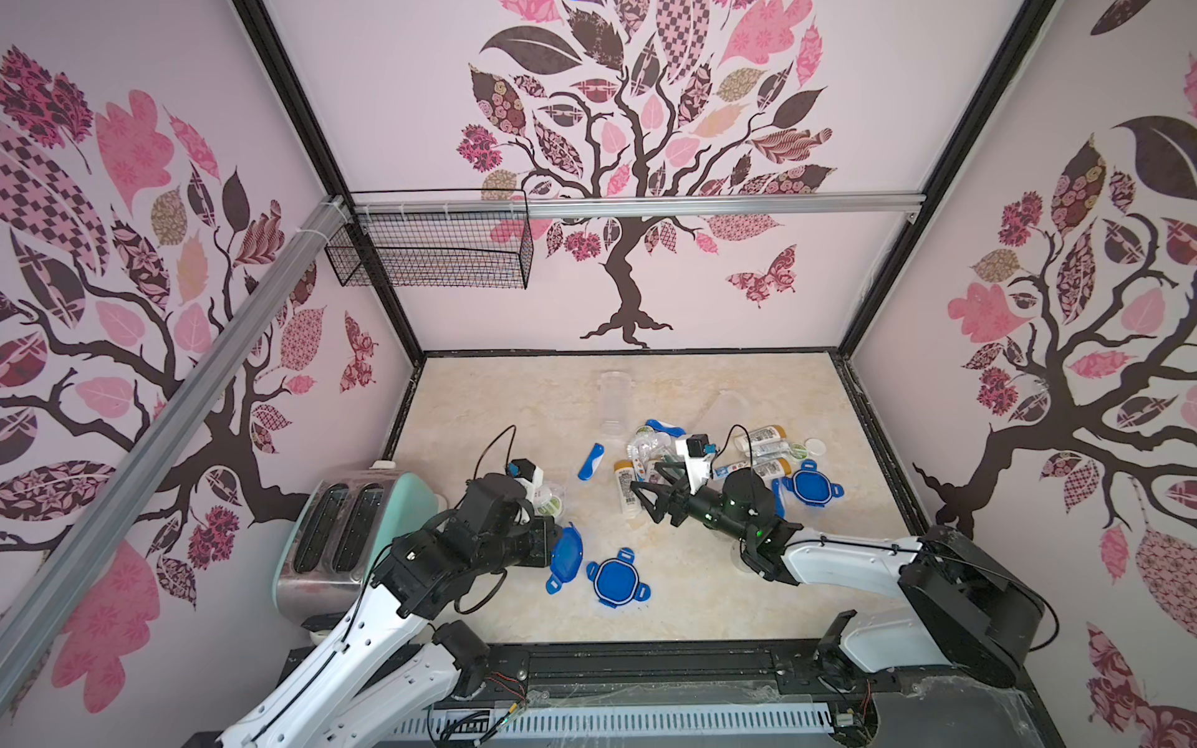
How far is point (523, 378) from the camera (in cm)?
119.1
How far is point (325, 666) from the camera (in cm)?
42.5
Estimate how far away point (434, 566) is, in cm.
47.1
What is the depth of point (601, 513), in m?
0.94
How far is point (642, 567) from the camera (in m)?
0.87
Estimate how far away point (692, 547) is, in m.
0.90
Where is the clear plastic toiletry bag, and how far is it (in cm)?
(646, 445), 102.0 cm
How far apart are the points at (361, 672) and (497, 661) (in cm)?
36.6
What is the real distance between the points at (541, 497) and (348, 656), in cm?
40.3
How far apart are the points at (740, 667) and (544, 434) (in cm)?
61.3
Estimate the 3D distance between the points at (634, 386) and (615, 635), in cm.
55.2
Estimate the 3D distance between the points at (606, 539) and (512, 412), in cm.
39.4
